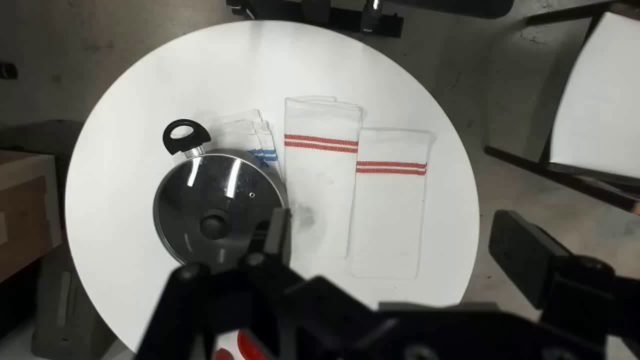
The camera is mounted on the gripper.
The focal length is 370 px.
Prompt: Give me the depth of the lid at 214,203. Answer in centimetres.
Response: Roughly 66.1 centimetres from the viewpoint.

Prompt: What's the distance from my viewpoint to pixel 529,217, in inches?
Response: Approximately 60.8 inches.

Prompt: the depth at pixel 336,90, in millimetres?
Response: Estimated at 718 millimetres.

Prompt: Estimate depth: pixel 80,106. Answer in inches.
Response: Its depth is about 60.3 inches.

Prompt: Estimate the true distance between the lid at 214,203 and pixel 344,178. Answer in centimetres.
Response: It comes to 26.7 centimetres.

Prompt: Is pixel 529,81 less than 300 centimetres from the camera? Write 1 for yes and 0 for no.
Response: 1

